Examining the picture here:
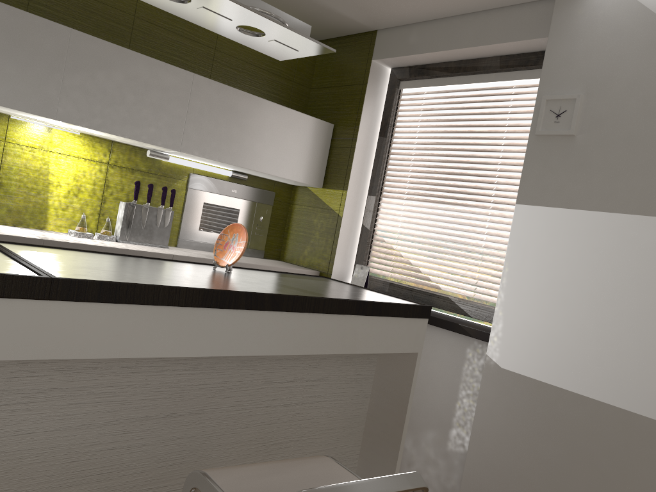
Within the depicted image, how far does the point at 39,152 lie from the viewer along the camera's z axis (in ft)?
9.58

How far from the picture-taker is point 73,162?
9.97 feet

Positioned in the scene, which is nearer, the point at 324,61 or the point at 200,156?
the point at 200,156

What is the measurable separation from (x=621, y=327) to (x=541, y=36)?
1.45m

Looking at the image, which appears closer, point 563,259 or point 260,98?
point 563,259

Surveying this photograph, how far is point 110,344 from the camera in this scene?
4.71ft

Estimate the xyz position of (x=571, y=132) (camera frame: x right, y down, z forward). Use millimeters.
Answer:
(1064, -496, 2480)

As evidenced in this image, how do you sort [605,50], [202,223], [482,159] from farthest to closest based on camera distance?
1. [482,159]
2. [202,223]
3. [605,50]

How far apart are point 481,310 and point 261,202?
1.66 metres

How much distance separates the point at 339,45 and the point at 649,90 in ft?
6.97

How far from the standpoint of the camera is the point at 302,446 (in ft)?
7.32

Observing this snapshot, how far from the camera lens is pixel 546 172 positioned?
2.57 metres

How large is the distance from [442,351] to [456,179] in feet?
3.26

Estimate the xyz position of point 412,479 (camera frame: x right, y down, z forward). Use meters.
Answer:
(0.19, 0.52, 1.27)

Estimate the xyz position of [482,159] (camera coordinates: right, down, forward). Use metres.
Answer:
(3.28, -1.83, 12.05)

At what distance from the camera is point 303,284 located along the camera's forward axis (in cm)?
225

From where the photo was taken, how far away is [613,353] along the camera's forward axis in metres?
2.28

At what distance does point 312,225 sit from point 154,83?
140 cm

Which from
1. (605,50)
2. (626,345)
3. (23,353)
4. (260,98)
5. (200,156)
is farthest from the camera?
(260,98)

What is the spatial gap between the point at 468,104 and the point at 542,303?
1022 cm

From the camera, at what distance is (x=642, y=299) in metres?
2.22

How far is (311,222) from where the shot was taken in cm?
386

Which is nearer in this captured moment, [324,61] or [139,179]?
[139,179]
